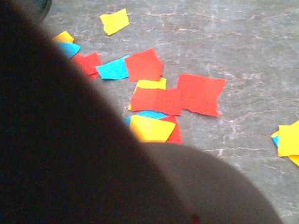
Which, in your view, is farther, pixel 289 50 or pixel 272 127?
pixel 289 50

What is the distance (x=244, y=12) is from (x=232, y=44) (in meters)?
0.079

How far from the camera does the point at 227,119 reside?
31.3cm

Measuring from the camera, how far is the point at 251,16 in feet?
1.317

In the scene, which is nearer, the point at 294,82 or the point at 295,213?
the point at 295,213

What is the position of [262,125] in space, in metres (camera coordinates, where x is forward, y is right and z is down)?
(0.304, 0.148, 0.018)

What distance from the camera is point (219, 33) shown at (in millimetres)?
388

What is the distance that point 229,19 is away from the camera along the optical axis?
40.1 centimetres

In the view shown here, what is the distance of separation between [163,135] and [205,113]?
0.215 feet

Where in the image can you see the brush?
[54, 162]

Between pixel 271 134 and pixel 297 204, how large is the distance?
0.286ft

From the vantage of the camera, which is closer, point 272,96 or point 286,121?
point 286,121

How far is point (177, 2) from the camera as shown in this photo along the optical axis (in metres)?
0.431

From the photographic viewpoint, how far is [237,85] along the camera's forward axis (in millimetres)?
336

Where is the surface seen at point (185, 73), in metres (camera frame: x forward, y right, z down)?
(0.354, 0.053, -0.057)

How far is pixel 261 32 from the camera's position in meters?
0.383

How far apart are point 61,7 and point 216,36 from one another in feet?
0.930

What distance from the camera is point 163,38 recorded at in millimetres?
391
